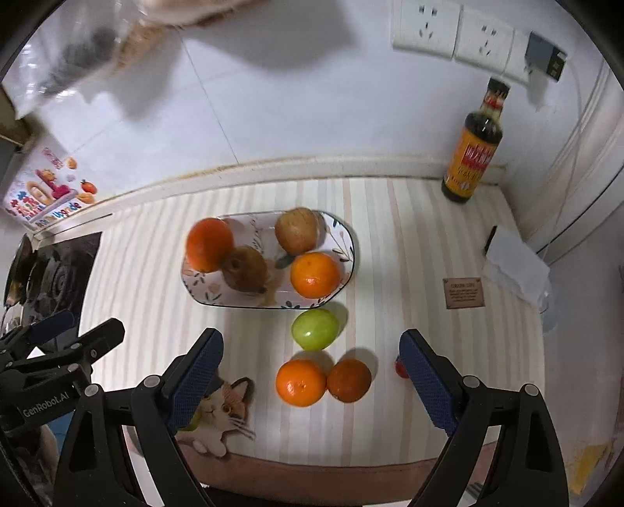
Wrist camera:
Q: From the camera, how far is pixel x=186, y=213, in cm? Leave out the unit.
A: 44.6
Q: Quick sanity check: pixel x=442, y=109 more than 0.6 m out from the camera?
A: No.
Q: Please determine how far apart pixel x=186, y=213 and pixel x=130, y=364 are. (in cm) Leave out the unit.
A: 32.5
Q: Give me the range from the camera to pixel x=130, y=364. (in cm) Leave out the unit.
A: 33.0
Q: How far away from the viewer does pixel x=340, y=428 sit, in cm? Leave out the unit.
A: 26.8
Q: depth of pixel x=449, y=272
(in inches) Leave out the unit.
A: 13.1
